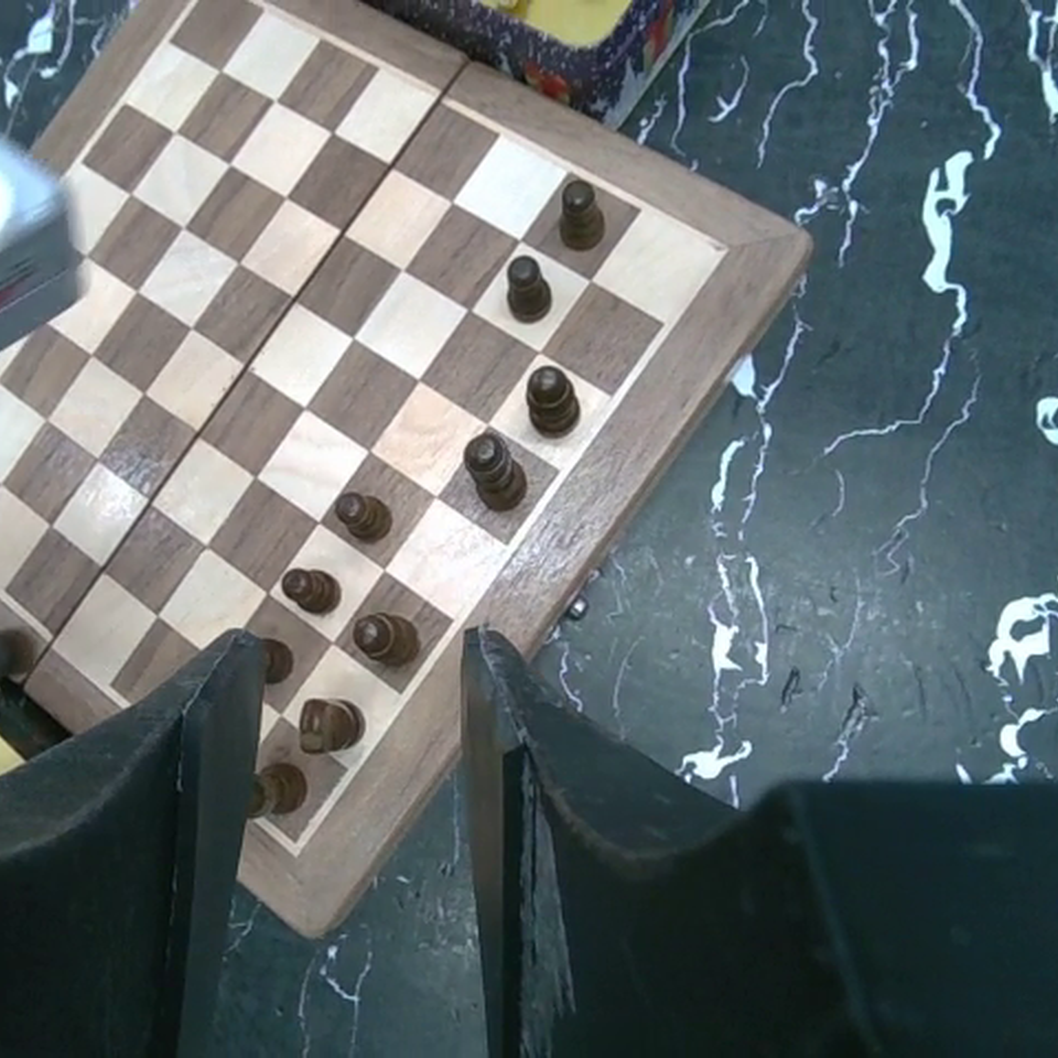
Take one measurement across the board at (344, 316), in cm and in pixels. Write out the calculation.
True size ≈ 28.4 cm
Edges: (60, 714), (512, 81)
Apparent size = √((512 - 60)² + (714 - 81)²) = 778 px
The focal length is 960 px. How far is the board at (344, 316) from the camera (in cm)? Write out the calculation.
Depth = focal length × true size / apparent size = 960 × 28.4 / 778 = 35.0 cm
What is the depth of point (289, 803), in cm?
31.9
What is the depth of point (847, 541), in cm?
31.9
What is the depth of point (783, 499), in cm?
32.6
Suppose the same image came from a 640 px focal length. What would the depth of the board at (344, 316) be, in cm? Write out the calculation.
Depth = focal length × true size / apparent size = 640 × 28.4 / 778 = 23.4 cm
